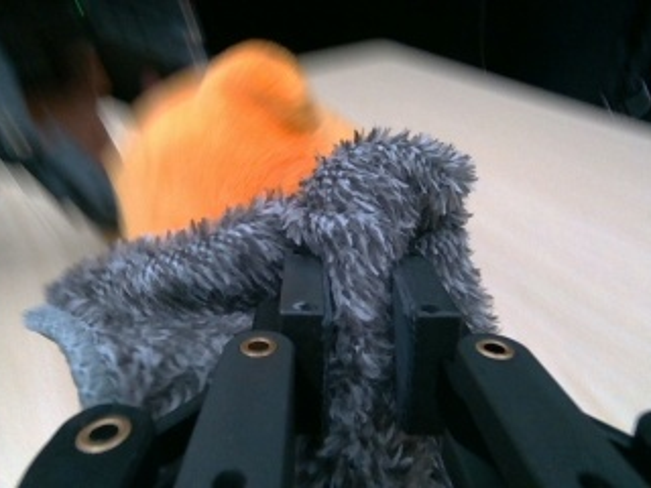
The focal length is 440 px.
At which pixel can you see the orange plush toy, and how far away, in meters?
(222, 131), 0.132 meters

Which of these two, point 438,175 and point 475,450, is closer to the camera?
point 475,450

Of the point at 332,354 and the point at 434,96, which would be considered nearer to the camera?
the point at 332,354

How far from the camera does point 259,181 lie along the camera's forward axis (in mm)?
130

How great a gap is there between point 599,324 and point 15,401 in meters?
0.283

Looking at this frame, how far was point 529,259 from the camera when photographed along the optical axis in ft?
0.875

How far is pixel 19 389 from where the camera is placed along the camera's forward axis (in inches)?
7.58

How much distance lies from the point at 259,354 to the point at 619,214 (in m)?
0.315

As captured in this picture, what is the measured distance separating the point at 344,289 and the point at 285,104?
0.072 meters

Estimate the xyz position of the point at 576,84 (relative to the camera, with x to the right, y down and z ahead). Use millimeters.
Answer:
(843, -537, 1516)

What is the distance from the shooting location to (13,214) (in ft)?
0.934

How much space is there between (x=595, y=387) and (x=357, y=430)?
171 millimetres

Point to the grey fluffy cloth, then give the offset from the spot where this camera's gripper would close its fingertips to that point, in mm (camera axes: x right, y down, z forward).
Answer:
(354, 245), offset (2, -8, -26)

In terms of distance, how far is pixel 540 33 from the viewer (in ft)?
4.782

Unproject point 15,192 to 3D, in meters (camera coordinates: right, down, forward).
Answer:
(-0.221, -0.037, 0.302)

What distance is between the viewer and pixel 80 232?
0.273 metres

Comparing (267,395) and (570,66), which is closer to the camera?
(267,395)

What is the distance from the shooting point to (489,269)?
0.260 metres

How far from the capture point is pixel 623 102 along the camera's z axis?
161.9 cm
